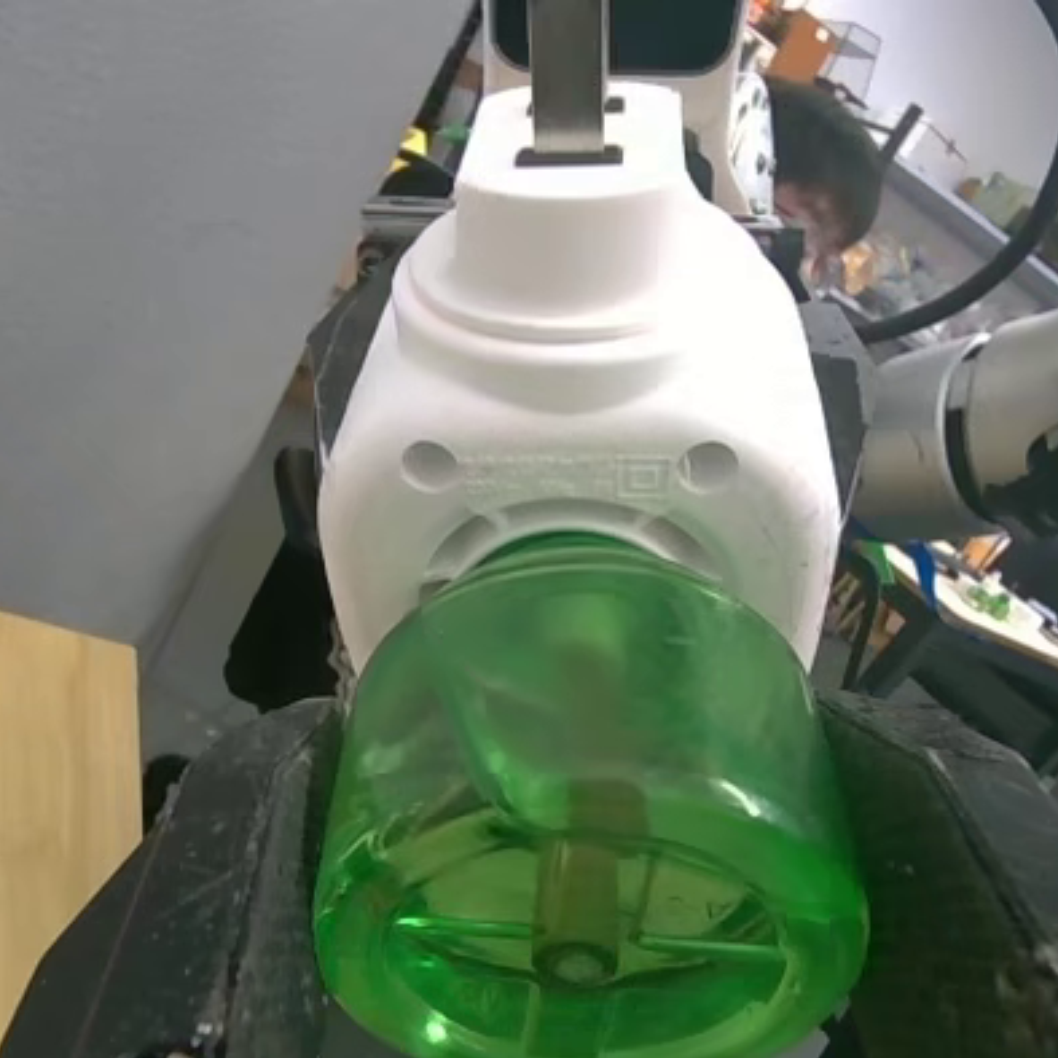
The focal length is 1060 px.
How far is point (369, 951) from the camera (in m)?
0.08
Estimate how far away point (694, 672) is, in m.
0.09
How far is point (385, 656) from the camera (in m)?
0.09
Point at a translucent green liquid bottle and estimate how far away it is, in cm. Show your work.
Location: (589, 887)
Opposite edges: (331, 813), (839, 813)
Apparent size = 839 - 331 = 508 px
Physical size ≈ 3.9 cm
Distance from the camera = focal length × physical size / apparent size = 1060 × 3.9 / 508 = 8.1 cm
